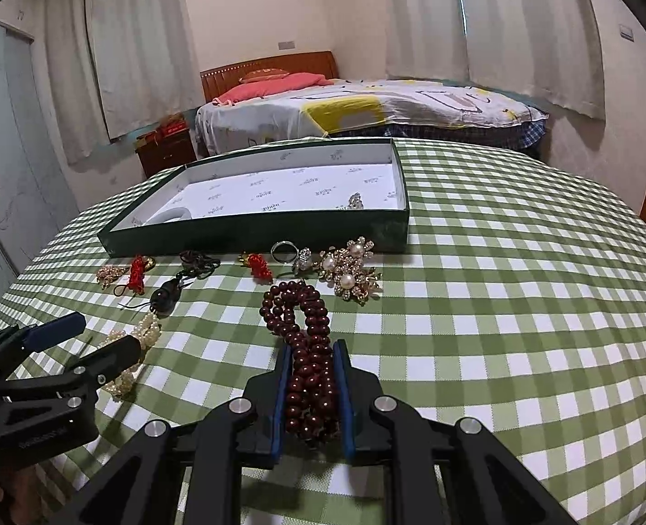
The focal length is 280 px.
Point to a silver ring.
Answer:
[283, 250]

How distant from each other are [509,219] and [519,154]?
15.43 inches

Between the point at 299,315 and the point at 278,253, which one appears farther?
the point at 278,253

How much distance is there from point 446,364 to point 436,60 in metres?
2.046

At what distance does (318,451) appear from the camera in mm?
99

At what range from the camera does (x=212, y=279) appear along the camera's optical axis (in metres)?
0.204

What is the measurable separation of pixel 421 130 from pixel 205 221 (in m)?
0.736

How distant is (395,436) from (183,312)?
16.7 centimetres

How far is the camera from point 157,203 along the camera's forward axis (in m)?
0.350

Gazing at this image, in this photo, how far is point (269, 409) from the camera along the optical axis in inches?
2.86

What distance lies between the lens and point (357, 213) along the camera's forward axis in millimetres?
185

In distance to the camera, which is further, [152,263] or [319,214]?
[152,263]

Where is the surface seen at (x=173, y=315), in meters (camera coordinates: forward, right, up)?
(0.178, -0.107, -0.036)

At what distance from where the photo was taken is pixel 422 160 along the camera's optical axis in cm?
36.9

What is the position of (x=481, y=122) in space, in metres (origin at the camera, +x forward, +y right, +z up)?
(0.832, 0.597, 0.533)

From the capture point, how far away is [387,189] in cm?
28.7

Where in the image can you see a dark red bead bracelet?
(300, 316)

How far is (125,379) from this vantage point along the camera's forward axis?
12.5 cm

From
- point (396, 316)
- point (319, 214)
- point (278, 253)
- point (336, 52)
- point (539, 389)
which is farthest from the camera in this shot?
point (336, 52)
